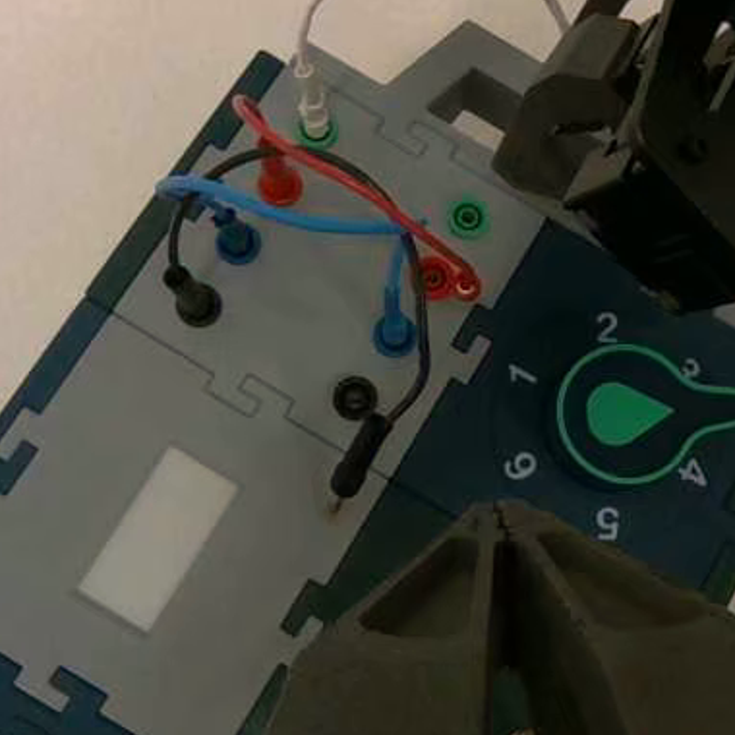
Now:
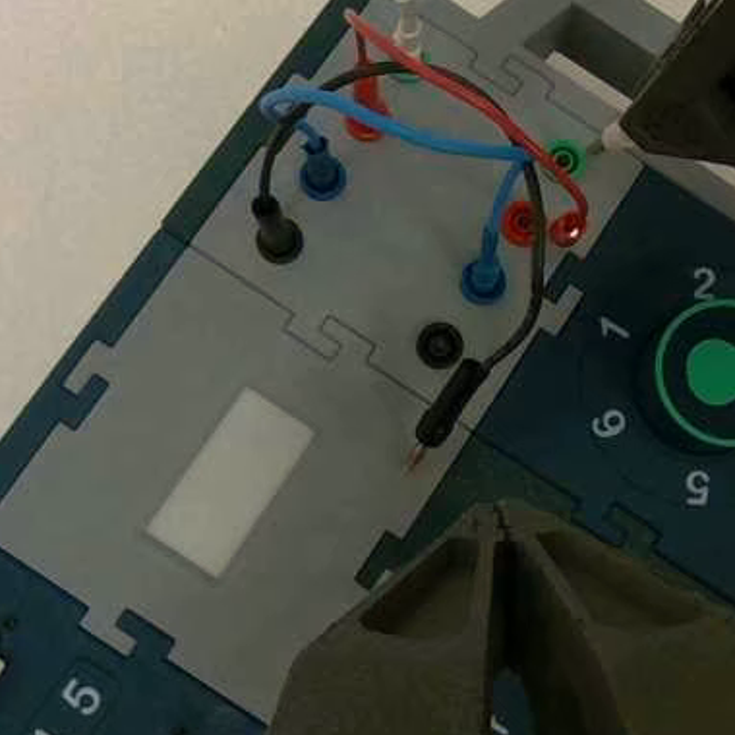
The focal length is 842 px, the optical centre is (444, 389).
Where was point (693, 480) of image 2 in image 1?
[603, 516]
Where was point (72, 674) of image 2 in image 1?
[7, 733]
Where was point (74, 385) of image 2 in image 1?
[4, 452]
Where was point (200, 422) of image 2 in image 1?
[126, 482]
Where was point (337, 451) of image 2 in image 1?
[260, 504]
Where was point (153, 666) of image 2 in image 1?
[87, 721]
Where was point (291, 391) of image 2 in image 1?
[213, 449]
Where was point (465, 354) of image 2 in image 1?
[376, 407]
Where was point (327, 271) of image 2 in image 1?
[245, 332]
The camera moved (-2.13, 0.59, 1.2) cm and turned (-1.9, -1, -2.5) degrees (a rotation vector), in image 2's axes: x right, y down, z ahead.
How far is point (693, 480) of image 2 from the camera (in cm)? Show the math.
In image 1: (603, 516)
Lens distortion: small
With the camera's turn undone = (603, 516) rotated by (1.9, 1, 2.5) degrees = (612, 495)
Disparity in x = 612 - 693 = -81 px
Pixels from centre = 612 - 444 = 168 px
Depth = (focal length * move right - pixels from centre * move ahead) / disparity = (842 * (-2.13) - 168 * 1.2) / (-81) = (-1793.46 - 201.6) / (-81) = -1995.06 / (-81) = 24.6 cm
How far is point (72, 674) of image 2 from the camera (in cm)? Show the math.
In image 1: (7, 733)
Lens distortion: small
With the camera's turn undone = (7, 733) rotated by (1.9, 1, 2.5) degrees = (17, 679)
Disparity in x = 17 - 72 = -55 px
Pixels from centre = 17 - 444 = -427 px
Depth = (focal length * move right - pixels from centre * move ahead) / disparity = (842 * (-2.13) - (-427) * 1.2) / (-55) = (-1793.46 - (-512.4)) / (-55) = -1281.06 / (-55) = 23.3 cm
